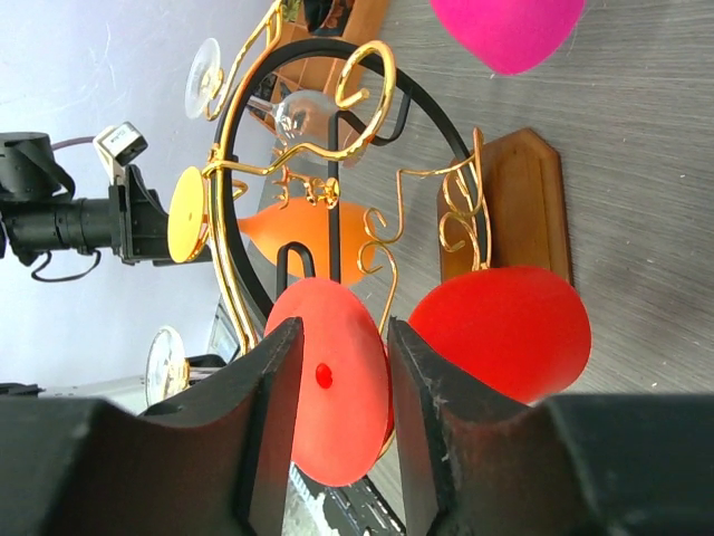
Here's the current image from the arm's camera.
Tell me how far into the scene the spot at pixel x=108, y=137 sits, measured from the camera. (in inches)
It's roughly 18.9 in from the lens.

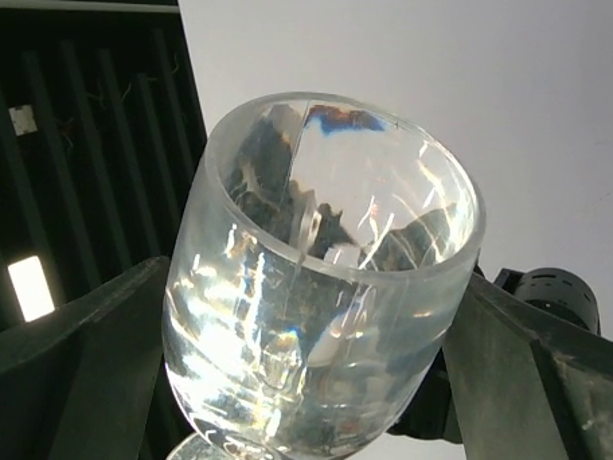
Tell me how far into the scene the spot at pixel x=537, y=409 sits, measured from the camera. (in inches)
It's roughly 3.3 in from the lens.

